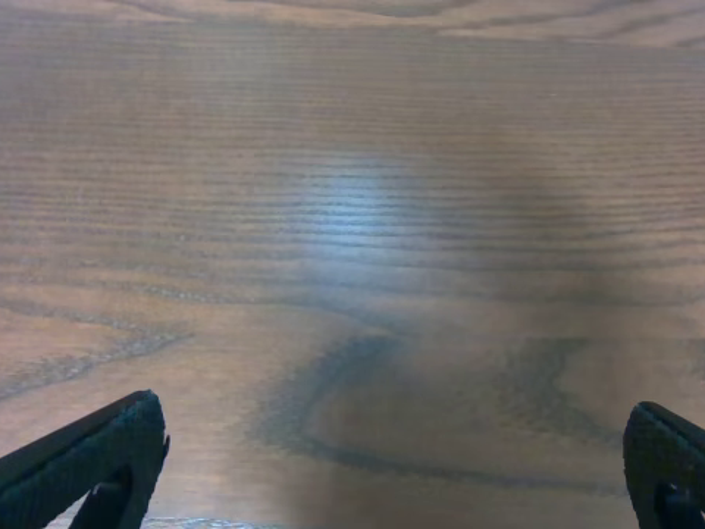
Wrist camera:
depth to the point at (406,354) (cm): 18.6
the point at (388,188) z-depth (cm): 22.0
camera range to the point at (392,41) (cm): 26.3
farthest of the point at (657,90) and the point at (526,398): point at (657,90)
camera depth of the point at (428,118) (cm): 23.9
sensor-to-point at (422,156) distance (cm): 22.8
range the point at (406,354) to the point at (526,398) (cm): 4.9
